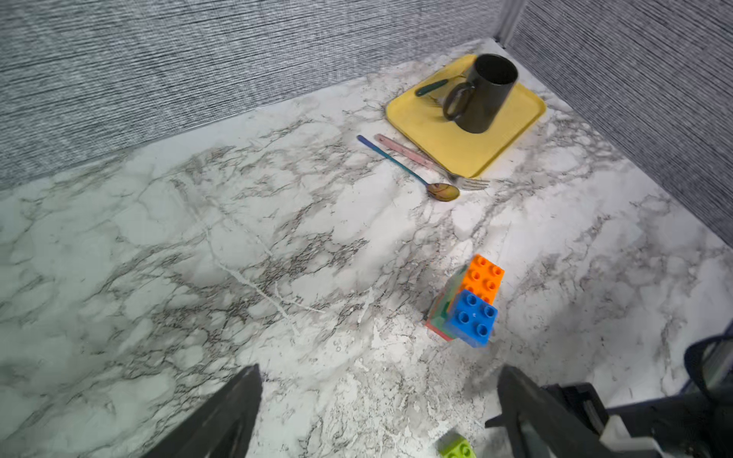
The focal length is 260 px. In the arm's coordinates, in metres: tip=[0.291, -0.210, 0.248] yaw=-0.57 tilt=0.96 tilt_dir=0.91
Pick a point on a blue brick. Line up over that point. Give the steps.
Blue brick: pixel (472, 318)
Where the gripper would land: (351, 377)
Offset right in the picture ≈ 0.091 m
Offset up in the picture ≈ 0.039 m
Picture right, in the arm's axes = (cos(yaw), sin(yaw)) = (cos(-0.57), sin(-0.57)) = (0.842, -0.540)
Picture up, in the arm's axes = (-sin(yaw), cos(yaw)) = (0.540, 0.842)
Move = offset right × picture right + offset up × picture up = 0.091 × (0.842, -0.540) + 0.039 × (0.540, 0.842) = (0.098, -0.016) m
Goal = tip + move = (0.291, -0.210) + (0.098, -0.016) = (0.389, -0.226) m
Length of the move = √(0.098² + (-0.016)²) = 0.099 m
Lined up before the move (within 0.02 m)? 0.099 ≥ 0.02, so no
